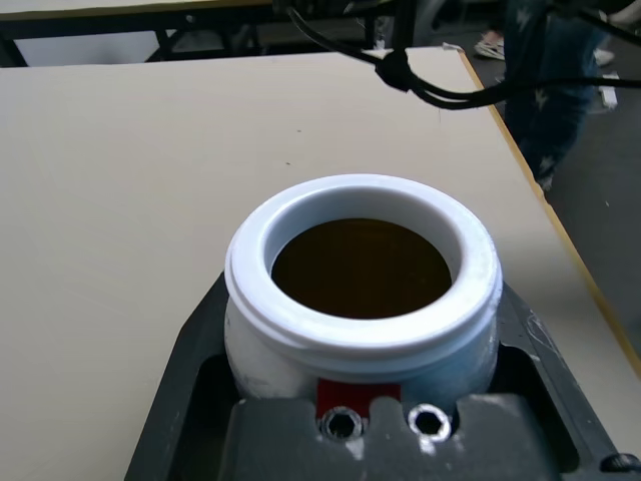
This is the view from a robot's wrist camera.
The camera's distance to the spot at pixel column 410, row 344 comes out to 6.7 cm.
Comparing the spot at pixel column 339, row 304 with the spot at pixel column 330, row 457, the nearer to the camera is the spot at pixel column 330, row 457.
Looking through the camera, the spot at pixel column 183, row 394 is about 7.8 cm away.
